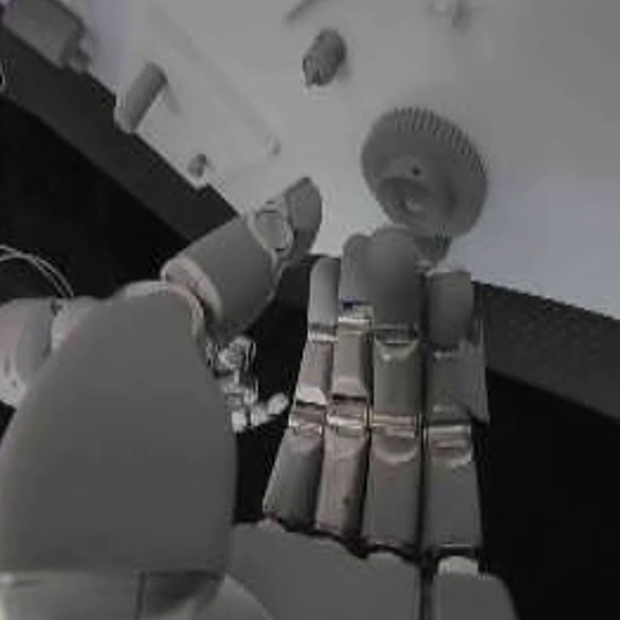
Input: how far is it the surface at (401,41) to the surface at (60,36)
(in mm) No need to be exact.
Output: 220 mm.
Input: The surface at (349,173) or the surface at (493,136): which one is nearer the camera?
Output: The surface at (493,136).
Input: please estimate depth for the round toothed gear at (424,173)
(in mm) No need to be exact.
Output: 134 mm.
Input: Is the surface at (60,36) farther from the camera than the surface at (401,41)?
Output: Yes.
